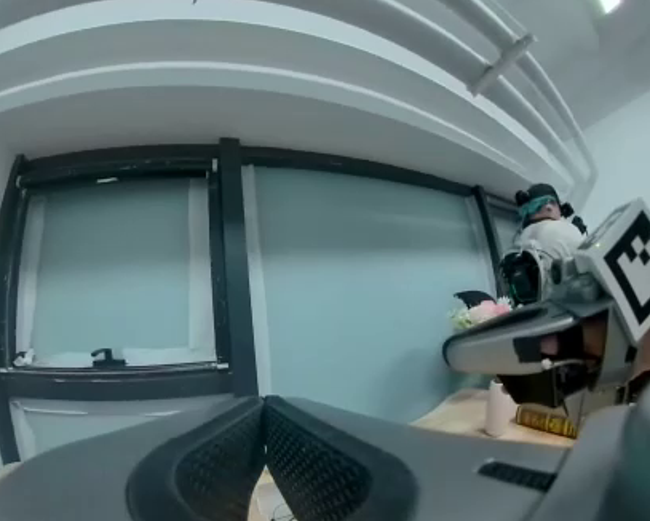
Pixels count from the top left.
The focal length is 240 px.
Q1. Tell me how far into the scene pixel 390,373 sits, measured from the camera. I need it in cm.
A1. roughly 104.0 cm

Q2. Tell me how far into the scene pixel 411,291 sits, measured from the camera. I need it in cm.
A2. roughly 120.9 cm

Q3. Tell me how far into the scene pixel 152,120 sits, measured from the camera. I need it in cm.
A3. roughly 66.7 cm

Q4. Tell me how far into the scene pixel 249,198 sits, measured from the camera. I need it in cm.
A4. roughly 94.9 cm

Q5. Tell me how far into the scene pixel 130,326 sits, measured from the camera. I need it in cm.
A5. roughly 62.5 cm

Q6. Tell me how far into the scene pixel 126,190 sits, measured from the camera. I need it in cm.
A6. roughly 72.7 cm

